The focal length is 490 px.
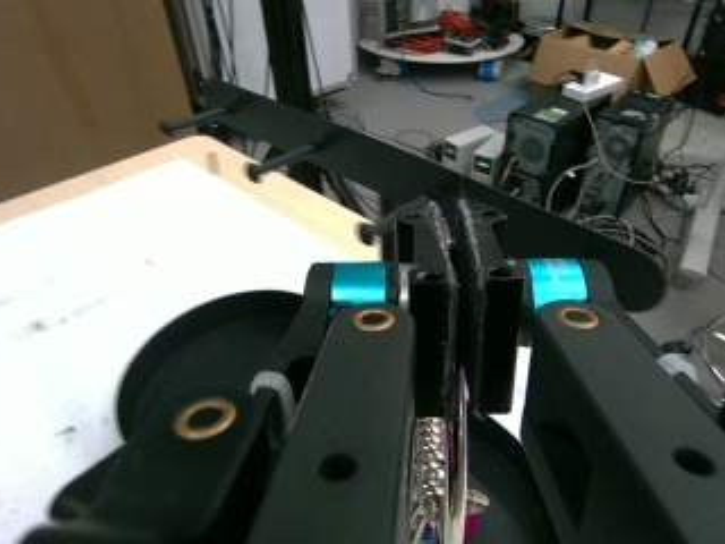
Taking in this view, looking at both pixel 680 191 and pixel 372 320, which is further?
pixel 680 191

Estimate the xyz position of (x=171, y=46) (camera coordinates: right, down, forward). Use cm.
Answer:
(-68.4, -81.2, 183.1)

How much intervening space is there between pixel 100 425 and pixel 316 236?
9.47 inches

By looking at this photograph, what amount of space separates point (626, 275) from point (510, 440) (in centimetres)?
15.5

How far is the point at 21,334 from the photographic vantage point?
1.349ft

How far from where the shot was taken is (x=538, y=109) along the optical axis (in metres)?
1.461

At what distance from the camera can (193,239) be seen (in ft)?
1.642

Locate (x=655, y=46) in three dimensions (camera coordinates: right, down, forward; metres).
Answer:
(1.352, -1.042, 2.142)

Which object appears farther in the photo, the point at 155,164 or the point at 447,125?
the point at 447,125

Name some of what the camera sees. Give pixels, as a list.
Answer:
- peg (388, 223)

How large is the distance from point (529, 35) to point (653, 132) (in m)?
1.854

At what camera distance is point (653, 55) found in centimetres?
207.3

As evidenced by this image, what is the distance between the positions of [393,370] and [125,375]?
313 millimetres

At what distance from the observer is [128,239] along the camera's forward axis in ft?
1.660

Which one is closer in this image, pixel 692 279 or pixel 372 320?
pixel 372 320

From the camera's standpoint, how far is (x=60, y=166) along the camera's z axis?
5.839 feet

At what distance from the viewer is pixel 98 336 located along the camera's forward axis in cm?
40.3

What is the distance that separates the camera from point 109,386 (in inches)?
14.32
